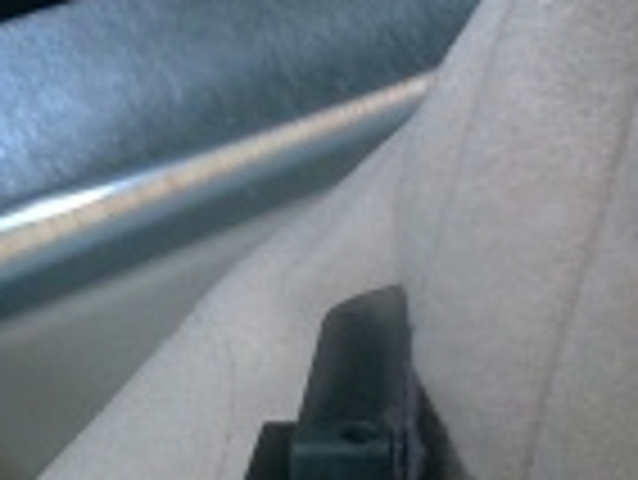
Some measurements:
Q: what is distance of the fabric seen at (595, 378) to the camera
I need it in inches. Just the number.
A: 3.0
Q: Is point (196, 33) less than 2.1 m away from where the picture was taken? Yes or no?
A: yes
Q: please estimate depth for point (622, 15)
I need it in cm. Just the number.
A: 7.8
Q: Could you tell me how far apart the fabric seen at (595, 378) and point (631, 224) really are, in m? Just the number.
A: 0.013
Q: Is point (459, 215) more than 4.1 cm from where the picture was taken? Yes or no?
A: yes
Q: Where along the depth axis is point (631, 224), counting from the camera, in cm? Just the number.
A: 7.7
